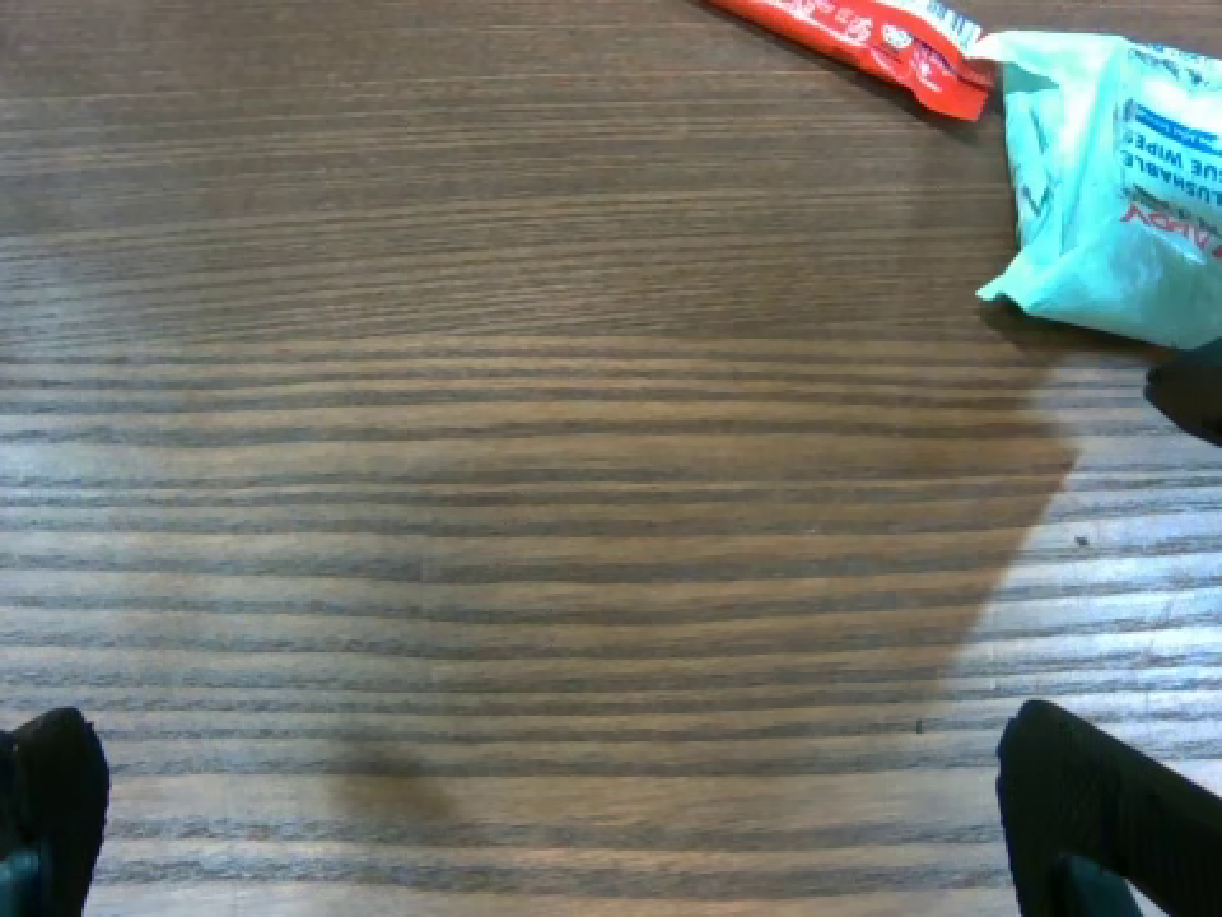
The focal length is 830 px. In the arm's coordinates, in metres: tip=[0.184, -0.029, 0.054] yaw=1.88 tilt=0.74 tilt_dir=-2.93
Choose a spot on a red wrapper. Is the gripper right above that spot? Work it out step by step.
Red wrapper: at (902, 39)
Spot straight below the gripper: (536, 730)
Offset right in the image ~ 0.088 m
Offset up in the image ~ 0.165 m
Image right, in the arm's axes = (cos(yaw), sin(yaw)) = (cos(1.88), sin(1.88)) = (-0.304, 0.953)
Image up, in the arm's axes = (-sin(yaw), cos(yaw)) = (-0.953, -0.304)
Move = offset right * image right + offset up * image up = 0.088 * (-0.304, 0.953) + 0.165 * (-0.953, -0.304) = (-0.184, 0.034) m
Goal = tip + move = (0.184, -0.029) + (-0.184, 0.034) = (0.000, 0.005) m
Length of the move = sqrt((-0.184)**2 + 0.034**2) = 0.187 m
Lined up (within 0.02 m)? 0.187 >= 0.02, so no
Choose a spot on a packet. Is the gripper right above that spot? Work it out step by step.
Packet: at (1190, 207)
Spot straight below the gripper: (536, 730)
Offset right in the image ~ 0.143 m
Offset up in the image ~ 0.112 m
Image right, in the arm's axes = (cos(yaw), sin(yaw)) = (cos(1.88), sin(1.88)) = (-0.304, 0.953)
Image up, in the arm's axes = (-sin(yaw), cos(yaw)) = (-0.953, -0.304)
Move = offset right * image right + offset up * image up = 0.143 * (-0.304, 0.953) + 0.112 * (-0.953, -0.304) = (-0.150, 0.102) m
Goal = tip + move = (0.184, -0.029) + (-0.150, 0.102) = (0.034, 0.073) m
Length of the move = sqrt((-0.150)**2 + 0.102**2) = 0.181 m
Lined up (within 0.02 m)? 0.181 >= 0.02, so no
